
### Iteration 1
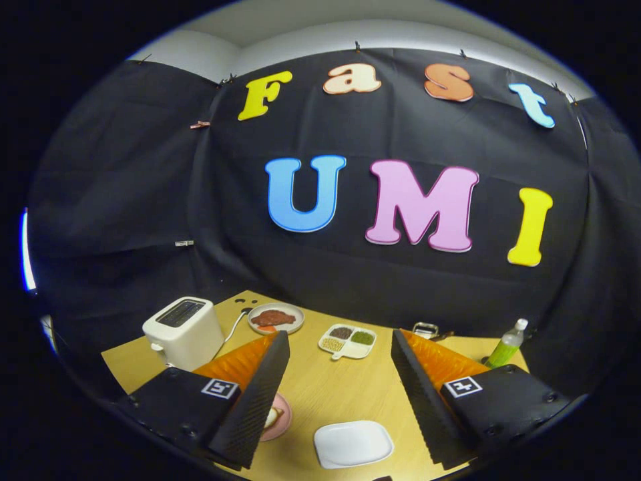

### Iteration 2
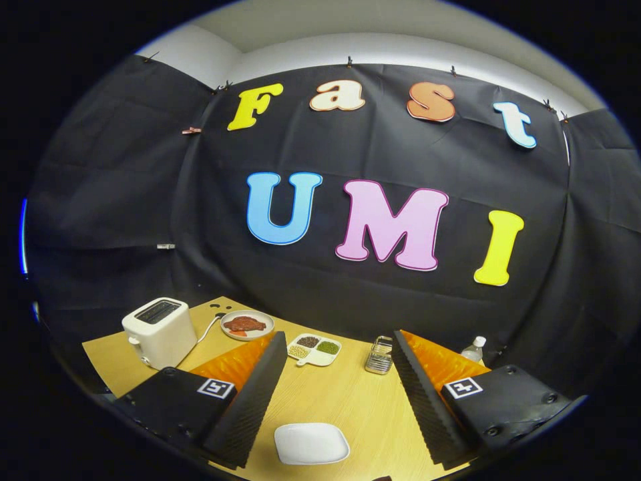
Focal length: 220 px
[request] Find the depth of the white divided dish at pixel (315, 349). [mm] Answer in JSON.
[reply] {"value_mm": 590}
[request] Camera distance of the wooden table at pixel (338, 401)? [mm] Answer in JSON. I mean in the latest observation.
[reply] {"value_mm": 379}
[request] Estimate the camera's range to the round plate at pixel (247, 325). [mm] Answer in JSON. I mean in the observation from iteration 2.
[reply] {"value_mm": 677}
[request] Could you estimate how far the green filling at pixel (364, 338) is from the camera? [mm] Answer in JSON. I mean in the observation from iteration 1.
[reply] {"value_mm": 579}
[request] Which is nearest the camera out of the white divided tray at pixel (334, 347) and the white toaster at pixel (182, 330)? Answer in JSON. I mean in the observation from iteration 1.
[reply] {"value": "white toaster"}
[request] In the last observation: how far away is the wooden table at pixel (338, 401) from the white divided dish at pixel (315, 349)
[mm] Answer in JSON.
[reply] {"value_mm": 224}
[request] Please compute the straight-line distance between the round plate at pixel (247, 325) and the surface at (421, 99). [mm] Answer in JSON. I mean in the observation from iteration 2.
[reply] {"value_mm": 1137}
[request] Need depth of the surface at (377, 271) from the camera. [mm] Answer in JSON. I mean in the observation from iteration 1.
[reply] {"value_mm": 699}
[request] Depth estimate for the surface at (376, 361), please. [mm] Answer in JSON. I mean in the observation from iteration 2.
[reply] {"value_mm": 505}
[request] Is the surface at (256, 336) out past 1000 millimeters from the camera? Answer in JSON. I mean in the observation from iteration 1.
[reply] {"value": false}
